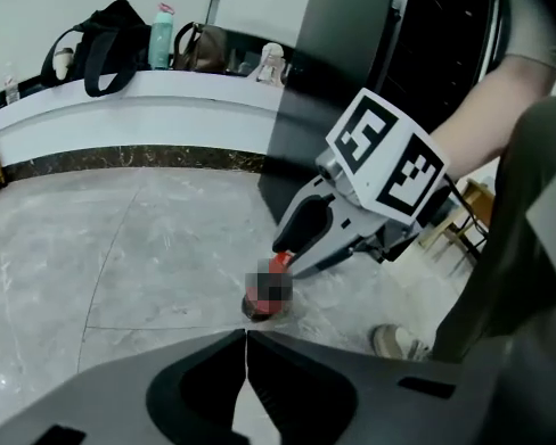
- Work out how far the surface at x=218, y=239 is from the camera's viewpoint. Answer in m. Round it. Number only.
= 0.43
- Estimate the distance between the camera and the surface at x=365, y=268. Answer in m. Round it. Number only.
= 0.55
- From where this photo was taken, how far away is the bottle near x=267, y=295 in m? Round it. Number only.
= 0.22
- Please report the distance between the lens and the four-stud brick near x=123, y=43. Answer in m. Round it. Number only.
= Not in view
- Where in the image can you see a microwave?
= Not visible
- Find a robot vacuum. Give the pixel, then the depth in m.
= Robot vacuum not found
